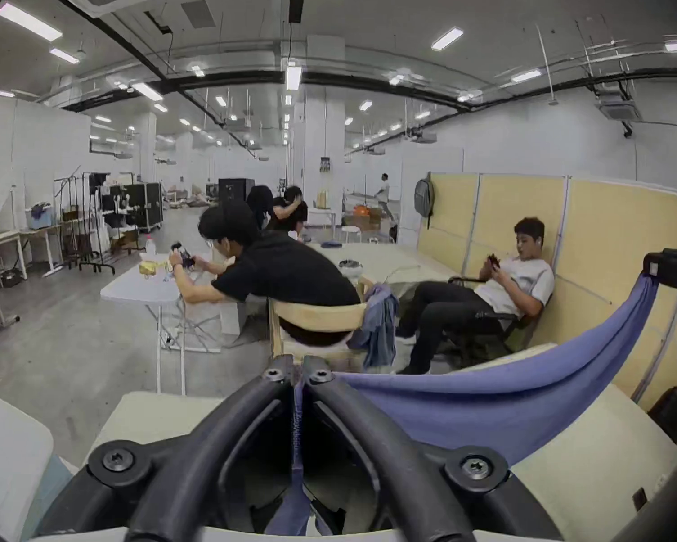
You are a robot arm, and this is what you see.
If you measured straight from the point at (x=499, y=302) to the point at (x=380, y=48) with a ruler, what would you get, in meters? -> Approximately 7.375 m.
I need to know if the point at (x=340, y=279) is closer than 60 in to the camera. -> Yep.
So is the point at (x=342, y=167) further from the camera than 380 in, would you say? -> Nope.
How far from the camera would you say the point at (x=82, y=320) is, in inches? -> Roughly 60.3 in.
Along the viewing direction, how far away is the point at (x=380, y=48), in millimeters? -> Its depth is about 5241 mm.
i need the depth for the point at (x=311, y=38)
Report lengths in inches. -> Looks like 182.1 in.
